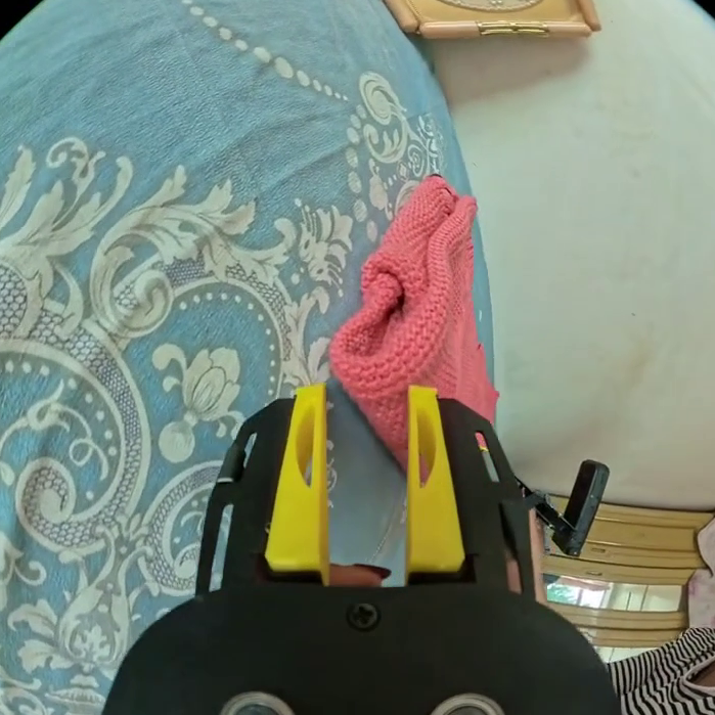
Question: What distance is the surface at column 410, row 178 from the camera at?
A) 34.9 cm
B) 55.4 cm
Answer: A)

Question: What distance is the surface at column 208, row 434 from the camera at?
A) 7.5 cm
B) 14.5 cm
Answer: B)

Question: What distance is the surface at column 327, row 192 from the camera at?
A) 22.0 cm
B) 11.0 cm
Answer: A)

Question: What distance is the surface at column 534, row 266 from the camera at?
A) 32.2 cm
B) 70.6 cm
Answer: B)

